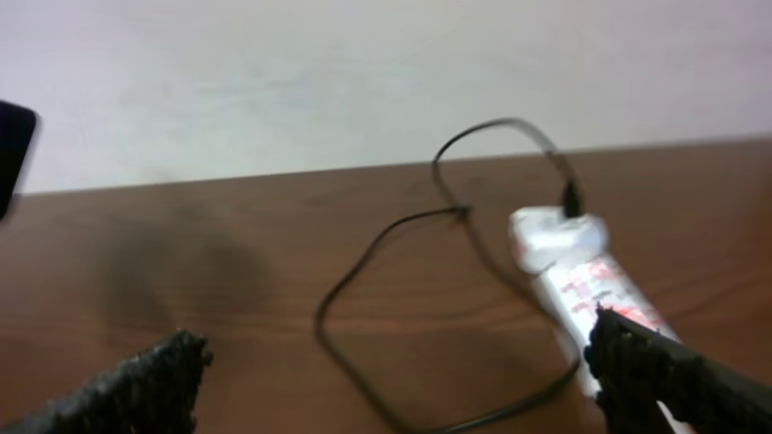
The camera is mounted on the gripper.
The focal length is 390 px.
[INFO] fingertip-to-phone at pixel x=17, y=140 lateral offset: 211 mm to the left.
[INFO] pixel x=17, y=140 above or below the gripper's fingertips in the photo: Above.
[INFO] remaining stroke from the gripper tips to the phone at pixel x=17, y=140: 148 mm.
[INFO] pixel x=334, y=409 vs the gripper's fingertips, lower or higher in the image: Lower.
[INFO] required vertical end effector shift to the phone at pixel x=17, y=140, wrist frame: 17 mm up.
